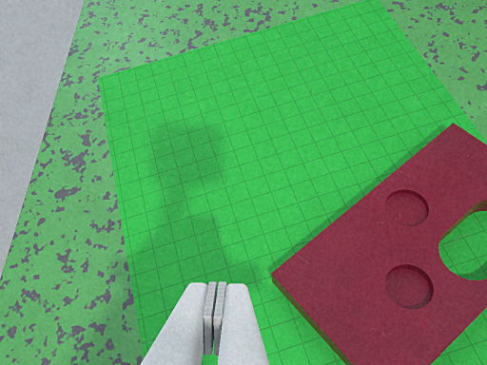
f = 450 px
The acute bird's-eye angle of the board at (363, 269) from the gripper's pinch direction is 40°.
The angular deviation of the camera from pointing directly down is 33°.
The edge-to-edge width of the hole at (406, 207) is 3 cm.
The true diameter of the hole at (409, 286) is 3 cm.
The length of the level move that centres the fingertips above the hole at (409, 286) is 11 cm.
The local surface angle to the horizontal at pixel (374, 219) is 0°.
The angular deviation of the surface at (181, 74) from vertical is 90°.
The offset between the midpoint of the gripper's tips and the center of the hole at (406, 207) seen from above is 16 cm.
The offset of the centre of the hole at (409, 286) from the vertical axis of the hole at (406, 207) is 6 cm.
